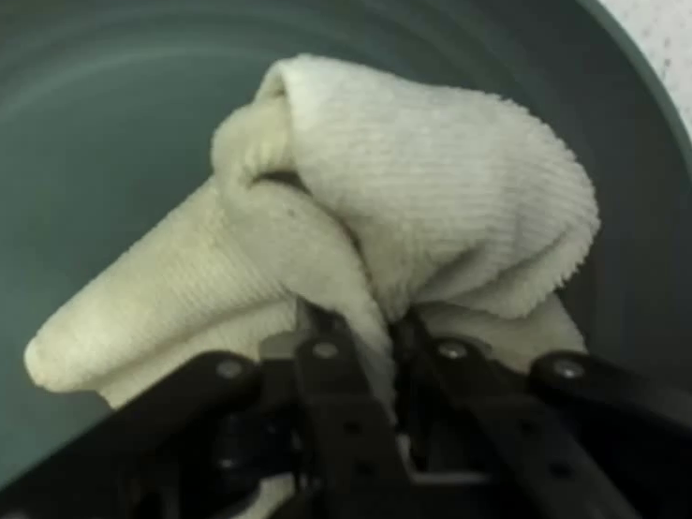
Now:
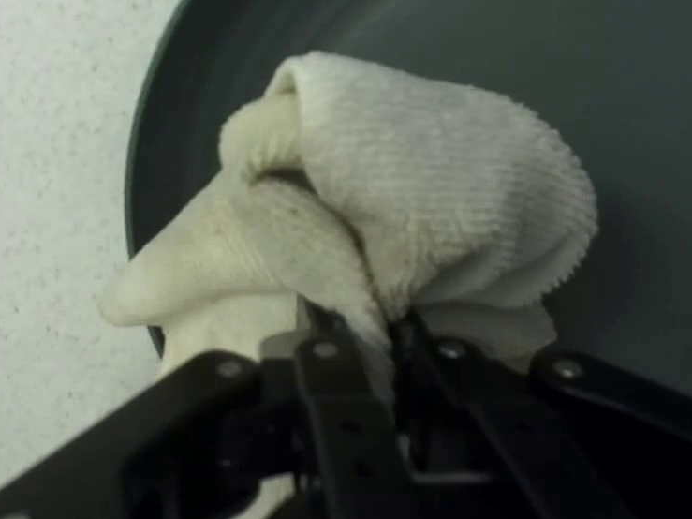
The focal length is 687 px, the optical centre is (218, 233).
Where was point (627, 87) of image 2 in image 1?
hidden
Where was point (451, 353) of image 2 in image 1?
on the gripper
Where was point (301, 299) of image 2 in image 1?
moved
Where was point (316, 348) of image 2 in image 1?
on the gripper
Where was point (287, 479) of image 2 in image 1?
moved
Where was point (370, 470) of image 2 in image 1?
on the gripper
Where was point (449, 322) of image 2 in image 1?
moved
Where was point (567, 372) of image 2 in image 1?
on the gripper
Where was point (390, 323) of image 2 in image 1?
on the gripper
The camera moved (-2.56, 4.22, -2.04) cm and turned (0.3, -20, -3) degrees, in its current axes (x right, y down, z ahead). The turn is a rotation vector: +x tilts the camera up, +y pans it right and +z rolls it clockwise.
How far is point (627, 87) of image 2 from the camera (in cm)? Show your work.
Match in image 1: hidden, so can't triangulate
Estimated depth ≈ 19.1 cm
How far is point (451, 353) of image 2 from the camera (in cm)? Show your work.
Match in image 1: it moves with the camera, so can't triangulate
Estimated depth ≈ 12.6 cm
